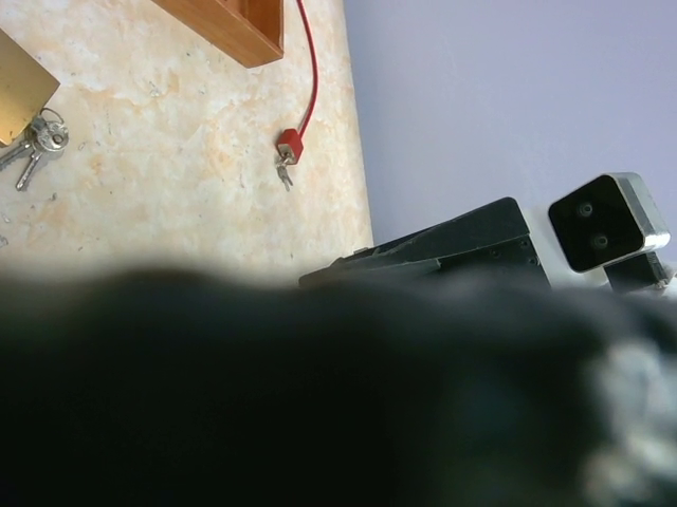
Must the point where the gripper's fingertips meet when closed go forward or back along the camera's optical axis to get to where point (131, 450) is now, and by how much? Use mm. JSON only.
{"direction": "back", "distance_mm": 109}

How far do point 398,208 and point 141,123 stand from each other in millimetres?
523

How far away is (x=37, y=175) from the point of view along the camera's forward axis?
0.259m

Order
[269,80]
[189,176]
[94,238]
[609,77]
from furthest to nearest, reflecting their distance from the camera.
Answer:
[609,77] → [269,80] → [189,176] → [94,238]

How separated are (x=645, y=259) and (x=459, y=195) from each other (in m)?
0.552

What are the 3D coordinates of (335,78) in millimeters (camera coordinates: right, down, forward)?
(-13, -283, 664)

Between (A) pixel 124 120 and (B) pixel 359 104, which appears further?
(B) pixel 359 104

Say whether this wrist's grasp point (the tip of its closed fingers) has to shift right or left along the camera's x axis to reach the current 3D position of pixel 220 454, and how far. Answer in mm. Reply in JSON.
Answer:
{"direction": "left", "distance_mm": 19}

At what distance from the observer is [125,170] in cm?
31.6

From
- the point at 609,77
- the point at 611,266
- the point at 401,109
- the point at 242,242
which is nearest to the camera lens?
the point at 611,266

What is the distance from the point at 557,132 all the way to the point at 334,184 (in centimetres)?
36.5

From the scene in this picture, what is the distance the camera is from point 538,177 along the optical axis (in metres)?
0.676

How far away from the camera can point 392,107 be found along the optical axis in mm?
748

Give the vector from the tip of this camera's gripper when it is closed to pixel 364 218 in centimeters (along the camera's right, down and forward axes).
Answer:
(3.6, -8.4, 59.8)

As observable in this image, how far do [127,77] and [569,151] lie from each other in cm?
62.3

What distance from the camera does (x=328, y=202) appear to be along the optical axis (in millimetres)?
622

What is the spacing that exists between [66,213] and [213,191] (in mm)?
144

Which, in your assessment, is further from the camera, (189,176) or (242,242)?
(242,242)

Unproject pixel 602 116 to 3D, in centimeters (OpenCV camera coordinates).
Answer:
(39.4, -21.0, 62.3)

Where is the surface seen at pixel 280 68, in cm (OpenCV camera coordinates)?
(-8.0, -23.5, 51.8)

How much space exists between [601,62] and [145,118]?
0.639 m

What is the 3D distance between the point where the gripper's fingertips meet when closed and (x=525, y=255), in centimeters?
10.7

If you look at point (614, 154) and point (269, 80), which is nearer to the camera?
point (269, 80)

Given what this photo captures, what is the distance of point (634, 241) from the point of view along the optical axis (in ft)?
0.637

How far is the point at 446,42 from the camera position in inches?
27.29

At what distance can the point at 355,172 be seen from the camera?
0.720 metres

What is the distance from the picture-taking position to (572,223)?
21.6 centimetres
